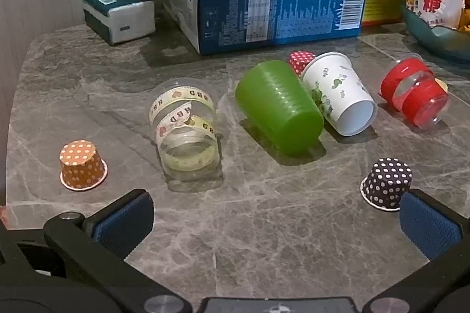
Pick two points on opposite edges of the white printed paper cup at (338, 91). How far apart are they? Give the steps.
True span ~ 9.9 cm
Endpoints: (316, 56), (363, 130)
Span in the image = sqrt((363 - 316)**2 + (130 - 56)**2) = 88 px
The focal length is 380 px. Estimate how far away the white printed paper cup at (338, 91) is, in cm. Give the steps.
Depth = focal length * true span / span in the image = 380 * 9.9 / 88 = 42.8 cm
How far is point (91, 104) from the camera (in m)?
0.432
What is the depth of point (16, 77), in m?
0.637
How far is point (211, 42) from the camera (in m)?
0.558
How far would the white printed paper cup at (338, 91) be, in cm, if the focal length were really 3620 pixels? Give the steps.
Depth = focal length * true span / span in the image = 3620 * 9.9 / 88 = 407.2 cm
